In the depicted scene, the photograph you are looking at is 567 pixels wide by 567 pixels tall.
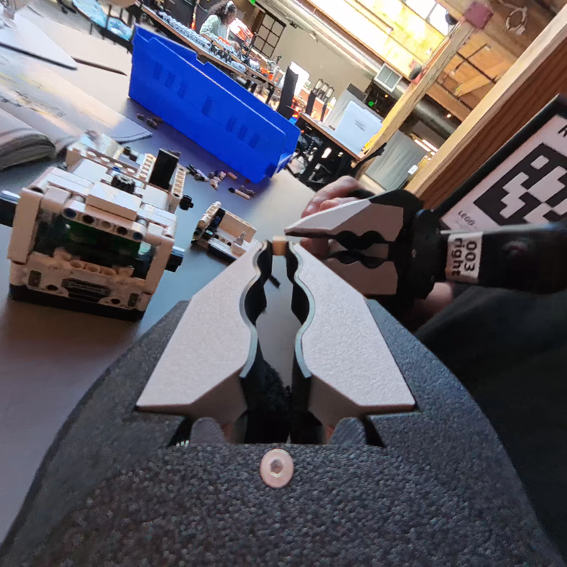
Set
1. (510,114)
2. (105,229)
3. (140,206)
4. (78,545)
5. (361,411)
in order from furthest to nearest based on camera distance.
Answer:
1. (510,114)
2. (140,206)
3. (105,229)
4. (361,411)
5. (78,545)

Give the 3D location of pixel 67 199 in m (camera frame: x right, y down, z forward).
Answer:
(-0.114, -0.044, 0.143)

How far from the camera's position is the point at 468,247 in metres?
0.218

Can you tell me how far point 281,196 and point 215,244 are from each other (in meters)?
0.298

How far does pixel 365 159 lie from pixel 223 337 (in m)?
3.620

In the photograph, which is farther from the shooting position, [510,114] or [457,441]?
[510,114]

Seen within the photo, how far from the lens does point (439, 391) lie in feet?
0.225

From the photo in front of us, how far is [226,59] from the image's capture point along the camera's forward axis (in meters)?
3.291

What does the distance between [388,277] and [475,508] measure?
0.167 meters

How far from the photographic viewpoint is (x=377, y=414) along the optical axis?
0.064 metres

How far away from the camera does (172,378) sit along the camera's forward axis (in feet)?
0.230

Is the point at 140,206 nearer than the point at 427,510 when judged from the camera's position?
No

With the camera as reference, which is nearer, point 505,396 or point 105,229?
point 105,229

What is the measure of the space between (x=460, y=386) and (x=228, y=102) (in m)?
0.505

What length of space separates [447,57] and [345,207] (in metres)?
5.351

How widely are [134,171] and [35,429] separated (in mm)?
161

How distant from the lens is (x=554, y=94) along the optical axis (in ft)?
2.033

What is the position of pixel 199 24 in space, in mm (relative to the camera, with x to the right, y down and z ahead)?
(-1101, -3358, 3472)

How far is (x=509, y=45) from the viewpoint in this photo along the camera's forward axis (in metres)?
3.677

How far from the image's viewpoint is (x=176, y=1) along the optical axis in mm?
3275

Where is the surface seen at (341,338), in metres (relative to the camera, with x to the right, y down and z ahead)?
(0.017, 0.016, 0.082)

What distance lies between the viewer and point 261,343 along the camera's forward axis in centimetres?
23.6

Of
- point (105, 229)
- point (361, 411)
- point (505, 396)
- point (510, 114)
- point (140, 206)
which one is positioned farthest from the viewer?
point (510, 114)
